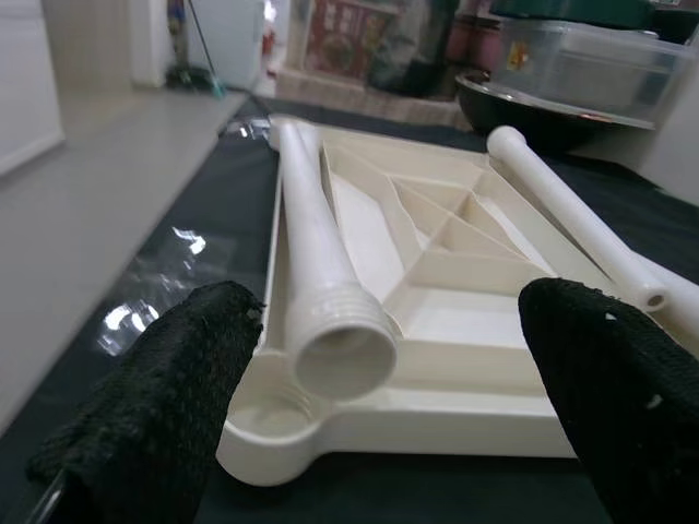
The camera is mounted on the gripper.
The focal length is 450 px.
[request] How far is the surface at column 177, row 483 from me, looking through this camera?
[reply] 6.3 centimetres or so.
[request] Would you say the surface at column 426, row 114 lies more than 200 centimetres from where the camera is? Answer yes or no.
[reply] No
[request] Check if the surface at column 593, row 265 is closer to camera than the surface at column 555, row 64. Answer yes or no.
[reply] Yes
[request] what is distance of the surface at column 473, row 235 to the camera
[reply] Maybe 44.0 centimetres.
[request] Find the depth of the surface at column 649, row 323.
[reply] I'd say 7.4 centimetres.
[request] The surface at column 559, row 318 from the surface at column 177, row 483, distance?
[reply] Looks like 7.3 centimetres.
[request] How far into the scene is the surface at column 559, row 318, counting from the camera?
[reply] Close to 8.7 centimetres.
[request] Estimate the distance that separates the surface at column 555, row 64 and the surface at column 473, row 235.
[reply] Somewhere around 62.9 centimetres.
